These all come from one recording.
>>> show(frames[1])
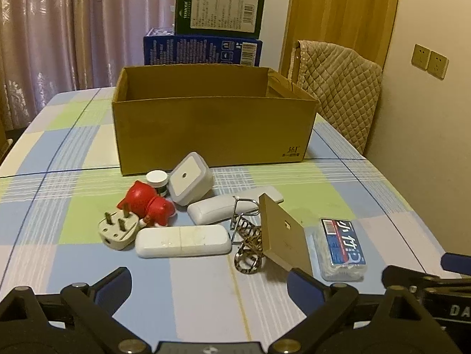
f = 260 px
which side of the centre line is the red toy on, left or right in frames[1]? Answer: Left.
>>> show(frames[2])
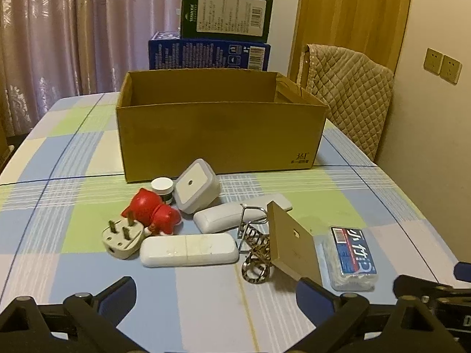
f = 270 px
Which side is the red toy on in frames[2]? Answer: Left.
